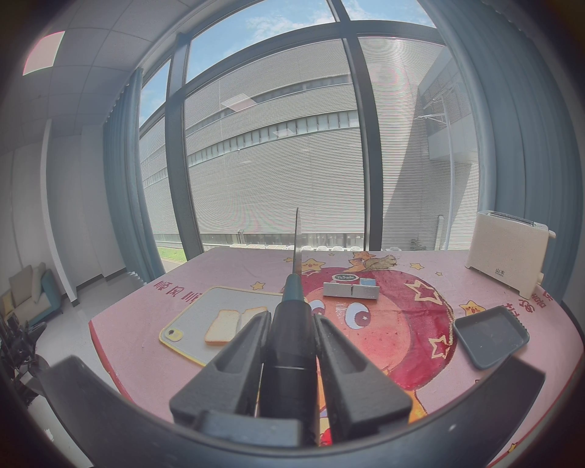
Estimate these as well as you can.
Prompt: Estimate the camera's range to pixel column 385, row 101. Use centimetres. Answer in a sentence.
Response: The estimated depth of pixel column 385, row 101 from the camera is 60.5 centimetres.

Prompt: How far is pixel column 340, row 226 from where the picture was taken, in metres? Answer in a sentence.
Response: In camera coordinates, pixel column 340, row 226 has a depth of 0.897 metres.

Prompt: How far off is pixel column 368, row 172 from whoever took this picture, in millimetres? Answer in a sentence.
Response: In camera coordinates, pixel column 368, row 172 has a depth of 655 millimetres.

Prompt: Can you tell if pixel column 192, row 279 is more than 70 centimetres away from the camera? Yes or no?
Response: no

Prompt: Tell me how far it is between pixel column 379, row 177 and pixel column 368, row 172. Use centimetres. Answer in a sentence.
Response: The estimated distance from pixel column 368, row 172 to pixel column 379, row 177 is 5.4 centimetres.

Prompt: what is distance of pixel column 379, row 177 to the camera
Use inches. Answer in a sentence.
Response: Along the camera's viewing axis, pixel column 379, row 177 is 24.8 inches out.

